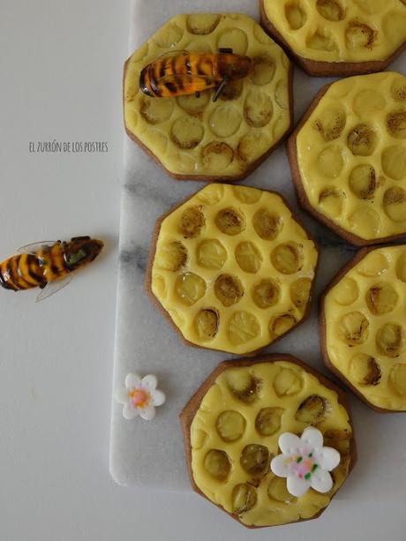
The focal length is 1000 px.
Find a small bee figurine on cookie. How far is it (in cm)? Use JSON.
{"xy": [193, 73], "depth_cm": 37.7}
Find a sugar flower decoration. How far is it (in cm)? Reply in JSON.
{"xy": [305, 462], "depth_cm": 37.8}
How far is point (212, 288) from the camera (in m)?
0.382
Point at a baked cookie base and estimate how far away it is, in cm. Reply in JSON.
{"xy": [248, 362], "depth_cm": 38.8}
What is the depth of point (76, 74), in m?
0.430
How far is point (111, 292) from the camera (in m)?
0.423
